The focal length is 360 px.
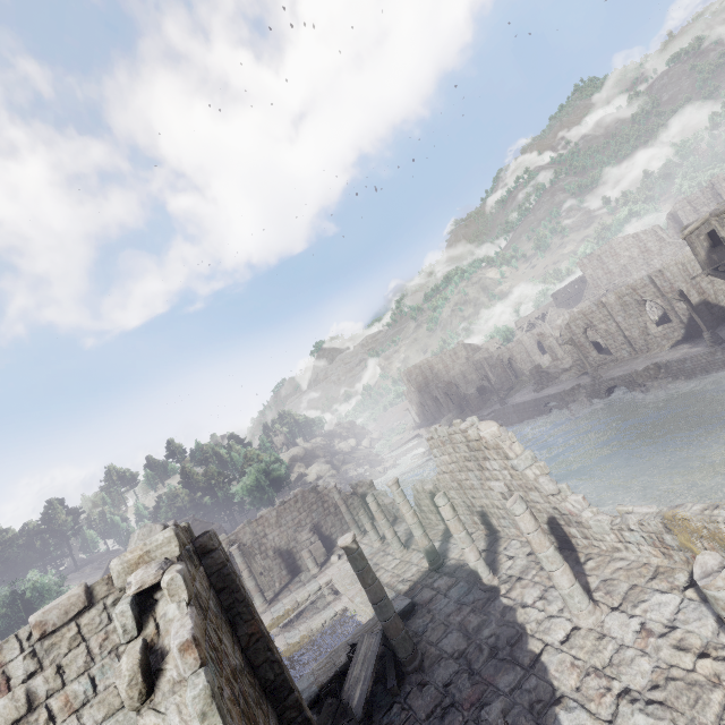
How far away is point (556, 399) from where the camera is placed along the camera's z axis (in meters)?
39.8

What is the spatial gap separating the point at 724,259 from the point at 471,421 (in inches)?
793

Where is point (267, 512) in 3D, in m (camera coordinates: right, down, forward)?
(-6.64, 10.53, 25.44)

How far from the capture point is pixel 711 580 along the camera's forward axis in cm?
574

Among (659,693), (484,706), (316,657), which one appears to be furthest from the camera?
(316,657)

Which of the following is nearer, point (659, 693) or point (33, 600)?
point (659, 693)

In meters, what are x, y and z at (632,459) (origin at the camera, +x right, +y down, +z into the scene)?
(16.49, 5.91, 22.12)

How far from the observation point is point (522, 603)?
34.8 feet

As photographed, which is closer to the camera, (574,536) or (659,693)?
(659,693)

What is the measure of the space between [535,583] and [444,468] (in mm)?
5963

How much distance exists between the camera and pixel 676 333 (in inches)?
1283

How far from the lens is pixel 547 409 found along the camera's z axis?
41.8m

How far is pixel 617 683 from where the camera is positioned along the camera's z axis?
7.24 meters

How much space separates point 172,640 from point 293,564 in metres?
24.3

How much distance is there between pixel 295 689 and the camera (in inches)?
265

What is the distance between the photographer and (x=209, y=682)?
126 inches

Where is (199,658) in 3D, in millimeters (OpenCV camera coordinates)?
(-1553, 2830, 3463)

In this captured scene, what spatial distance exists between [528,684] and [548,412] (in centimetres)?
3640

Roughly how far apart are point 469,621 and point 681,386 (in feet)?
88.7

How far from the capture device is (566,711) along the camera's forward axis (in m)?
7.25

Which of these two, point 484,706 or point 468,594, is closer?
point 484,706

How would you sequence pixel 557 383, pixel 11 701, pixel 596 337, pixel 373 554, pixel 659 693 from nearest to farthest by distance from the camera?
pixel 11 701, pixel 659 693, pixel 373 554, pixel 557 383, pixel 596 337

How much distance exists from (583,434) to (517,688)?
26.4 metres
